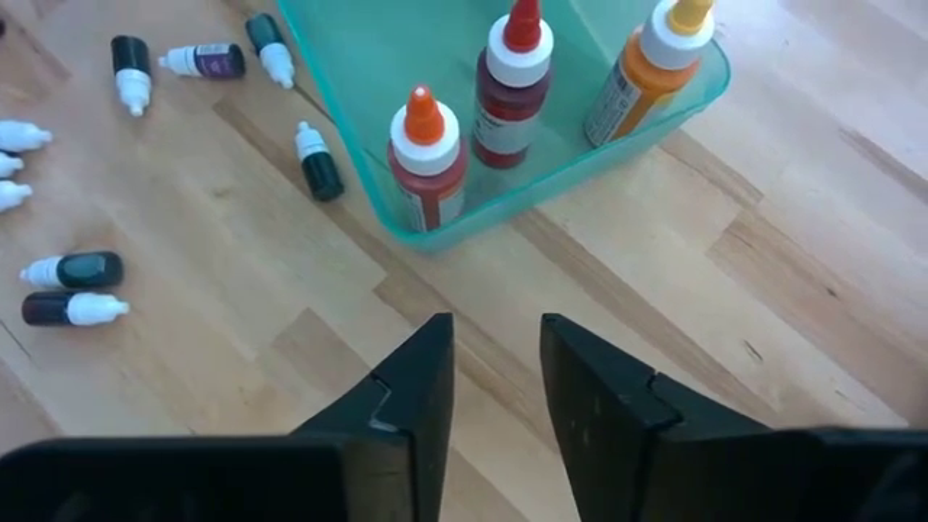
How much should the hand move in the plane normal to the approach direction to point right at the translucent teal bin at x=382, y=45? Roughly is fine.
Go 62mm to the left and 78mm up.
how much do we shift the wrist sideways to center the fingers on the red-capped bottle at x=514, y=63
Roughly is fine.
11mm to the right, more or less.
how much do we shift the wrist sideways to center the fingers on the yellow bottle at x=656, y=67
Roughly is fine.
77mm to the right, more or less.
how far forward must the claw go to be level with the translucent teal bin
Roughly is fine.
It's 235mm.
